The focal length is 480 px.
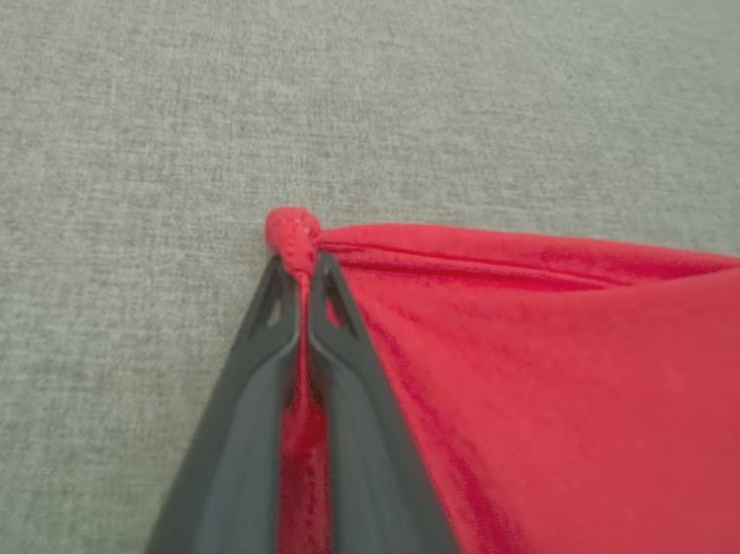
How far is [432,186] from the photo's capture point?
0.12 m

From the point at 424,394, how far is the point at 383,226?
0.04 m

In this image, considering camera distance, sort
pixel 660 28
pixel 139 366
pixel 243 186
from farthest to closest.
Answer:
pixel 660 28, pixel 243 186, pixel 139 366

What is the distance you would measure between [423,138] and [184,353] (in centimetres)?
8.5

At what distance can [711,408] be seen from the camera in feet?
0.38

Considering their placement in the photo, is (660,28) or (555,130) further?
(660,28)

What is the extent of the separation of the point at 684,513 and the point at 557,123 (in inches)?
4.07

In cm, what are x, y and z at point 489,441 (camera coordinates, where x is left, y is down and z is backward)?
(-2.3, 3.2, -9.9)

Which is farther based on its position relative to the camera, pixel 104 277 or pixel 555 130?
pixel 555 130

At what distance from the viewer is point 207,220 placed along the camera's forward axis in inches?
4.05

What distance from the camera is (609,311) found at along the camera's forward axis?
0.12 m

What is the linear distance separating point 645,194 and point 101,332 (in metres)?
0.15

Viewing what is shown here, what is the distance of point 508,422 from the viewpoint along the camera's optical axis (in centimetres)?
10.2

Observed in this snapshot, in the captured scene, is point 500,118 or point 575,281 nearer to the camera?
point 575,281

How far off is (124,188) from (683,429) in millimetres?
132

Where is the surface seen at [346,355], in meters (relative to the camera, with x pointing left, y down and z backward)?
(0.004, 0.013, -0.077)

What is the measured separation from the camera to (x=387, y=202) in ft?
0.39

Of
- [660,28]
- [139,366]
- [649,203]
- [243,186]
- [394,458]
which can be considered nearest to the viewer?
[394,458]

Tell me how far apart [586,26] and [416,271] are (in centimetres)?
13.8

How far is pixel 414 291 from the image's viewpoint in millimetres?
110

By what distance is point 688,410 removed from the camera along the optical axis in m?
0.11

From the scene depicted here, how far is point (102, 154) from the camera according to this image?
4.03 inches

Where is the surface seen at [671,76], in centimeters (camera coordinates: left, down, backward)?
(-10.7, -7.2, -18.2)
